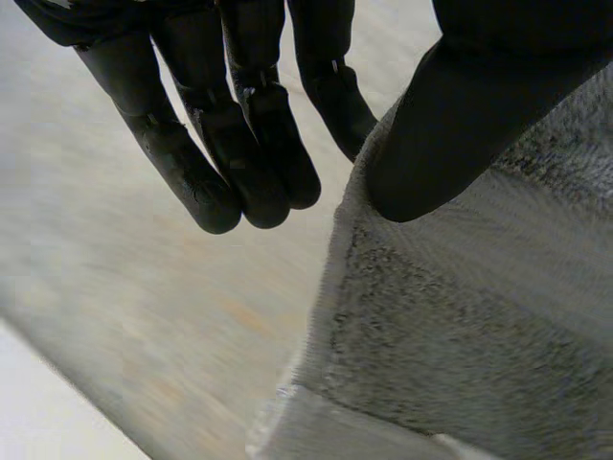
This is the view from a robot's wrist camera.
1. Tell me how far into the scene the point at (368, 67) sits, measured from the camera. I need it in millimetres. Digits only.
635
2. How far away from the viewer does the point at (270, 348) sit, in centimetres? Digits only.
51.2
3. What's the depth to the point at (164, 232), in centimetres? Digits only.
56.9
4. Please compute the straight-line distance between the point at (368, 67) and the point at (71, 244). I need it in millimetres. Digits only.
559
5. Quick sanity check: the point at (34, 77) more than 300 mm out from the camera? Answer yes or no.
Yes
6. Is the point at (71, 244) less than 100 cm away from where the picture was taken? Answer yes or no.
Yes
